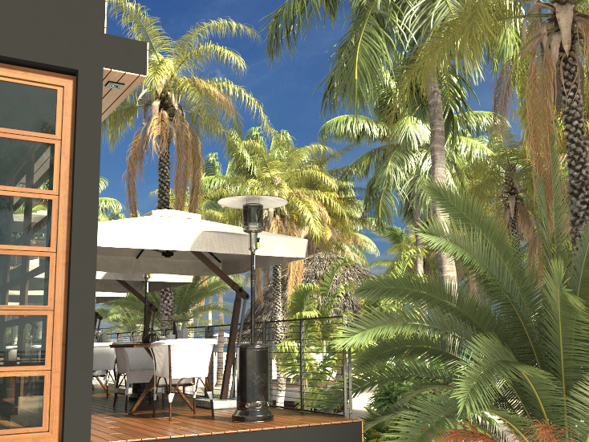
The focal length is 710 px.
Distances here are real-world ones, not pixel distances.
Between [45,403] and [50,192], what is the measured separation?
161 cm

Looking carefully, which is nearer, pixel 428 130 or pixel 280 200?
pixel 280 200

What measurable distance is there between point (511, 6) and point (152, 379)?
26.3ft

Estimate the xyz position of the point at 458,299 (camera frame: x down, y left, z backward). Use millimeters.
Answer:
(909, -1895, -8115)

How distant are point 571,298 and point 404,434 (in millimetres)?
1891

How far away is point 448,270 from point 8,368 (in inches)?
426

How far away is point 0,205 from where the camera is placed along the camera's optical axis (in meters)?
5.50

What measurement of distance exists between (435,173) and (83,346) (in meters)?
11.0

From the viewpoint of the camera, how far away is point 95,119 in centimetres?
586

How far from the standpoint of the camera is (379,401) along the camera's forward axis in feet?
44.6

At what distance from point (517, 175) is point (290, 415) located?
58.7 ft

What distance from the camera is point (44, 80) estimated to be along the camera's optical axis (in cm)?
579

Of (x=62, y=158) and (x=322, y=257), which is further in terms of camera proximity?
(x=322, y=257)

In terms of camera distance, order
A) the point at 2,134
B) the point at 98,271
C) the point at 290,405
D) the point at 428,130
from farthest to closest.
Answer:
the point at 428,130 → the point at 290,405 → the point at 98,271 → the point at 2,134

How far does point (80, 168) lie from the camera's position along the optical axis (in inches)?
226

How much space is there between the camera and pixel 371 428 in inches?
484

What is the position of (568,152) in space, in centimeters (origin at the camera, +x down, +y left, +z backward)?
(-98, -391, -997)

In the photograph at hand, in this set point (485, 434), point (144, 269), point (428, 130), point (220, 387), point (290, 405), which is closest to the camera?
point (485, 434)

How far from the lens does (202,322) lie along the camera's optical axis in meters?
25.3

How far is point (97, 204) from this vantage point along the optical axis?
576 centimetres

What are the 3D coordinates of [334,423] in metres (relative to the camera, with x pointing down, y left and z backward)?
(1.86, -0.37, -6.51)

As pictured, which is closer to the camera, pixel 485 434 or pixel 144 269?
pixel 485 434

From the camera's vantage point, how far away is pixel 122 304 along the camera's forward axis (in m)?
24.0
